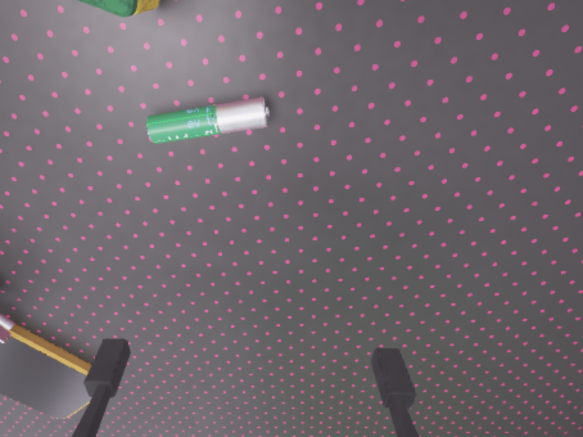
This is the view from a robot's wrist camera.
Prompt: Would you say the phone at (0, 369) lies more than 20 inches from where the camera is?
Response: no

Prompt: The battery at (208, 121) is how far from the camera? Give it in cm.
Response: 13.3 centimeters

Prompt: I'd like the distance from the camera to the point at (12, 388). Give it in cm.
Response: 21.9 centimeters

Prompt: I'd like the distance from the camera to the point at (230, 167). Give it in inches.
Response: 6.1 inches

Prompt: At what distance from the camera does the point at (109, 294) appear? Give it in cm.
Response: 18.9 centimeters

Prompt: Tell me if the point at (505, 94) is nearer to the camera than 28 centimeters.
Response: yes

